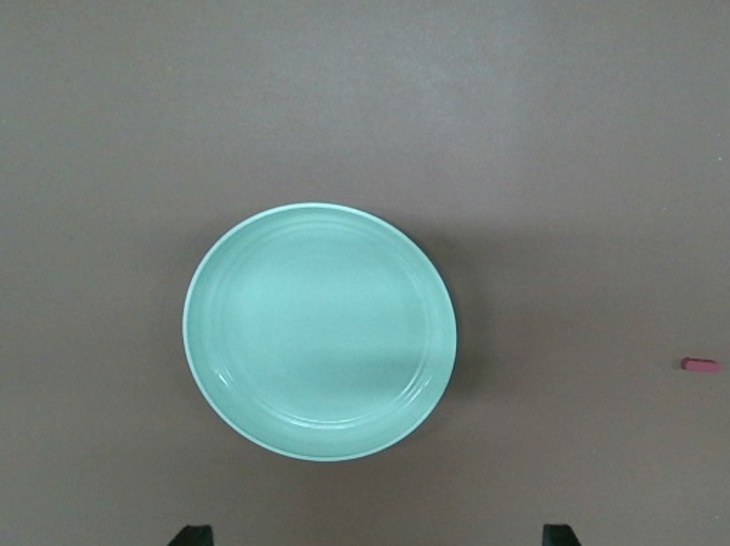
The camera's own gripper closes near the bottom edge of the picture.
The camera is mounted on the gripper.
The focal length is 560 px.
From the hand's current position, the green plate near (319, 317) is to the left.
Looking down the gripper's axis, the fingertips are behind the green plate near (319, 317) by 0.265 metres.
